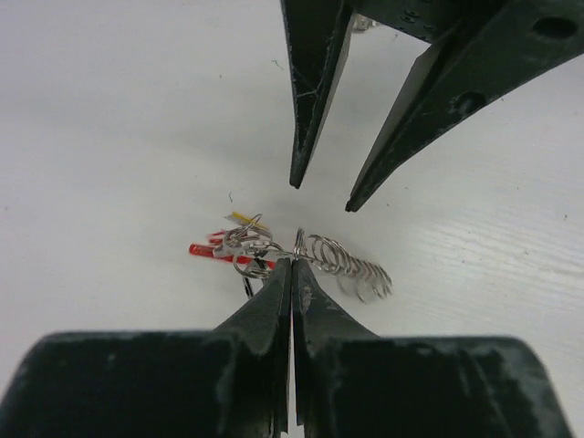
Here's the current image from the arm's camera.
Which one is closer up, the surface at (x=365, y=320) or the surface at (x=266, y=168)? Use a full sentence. Of the two, the surface at (x=365, y=320) and the surface at (x=266, y=168), the one nearest the camera is the surface at (x=365, y=320).
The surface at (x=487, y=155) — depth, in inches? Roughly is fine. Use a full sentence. The range from the camera to the surface at (x=487, y=155) is 11 in.
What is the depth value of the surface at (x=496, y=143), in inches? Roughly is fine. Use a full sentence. Measured from the camera, the surface at (x=496, y=143) is 11 in away.
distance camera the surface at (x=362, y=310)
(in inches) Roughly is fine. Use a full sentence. Along the camera's viewing axis, the surface at (x=362, y=310) is 11 in out.
